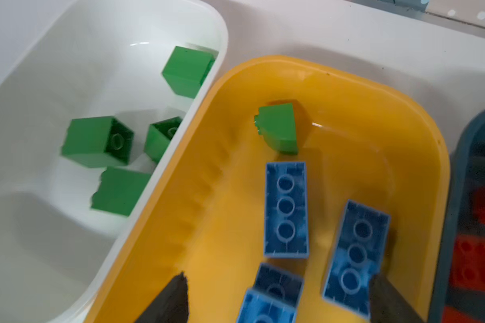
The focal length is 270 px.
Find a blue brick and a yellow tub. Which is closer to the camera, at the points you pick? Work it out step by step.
Blue brick: pixel (361, 237), depth ≈ 18.8 cm
Yellow tub: pixel (372, 147), depth ≈ 22.9 cm
Comparison: 18.8 < 22.9
Answer: blue brick
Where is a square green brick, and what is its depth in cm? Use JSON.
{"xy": [97, 141], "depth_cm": 22.1}
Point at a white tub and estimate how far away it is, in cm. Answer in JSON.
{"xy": [6, 239], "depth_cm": 22.5}
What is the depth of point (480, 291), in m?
0.188
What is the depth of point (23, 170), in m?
0.242
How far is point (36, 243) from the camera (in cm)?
22.5
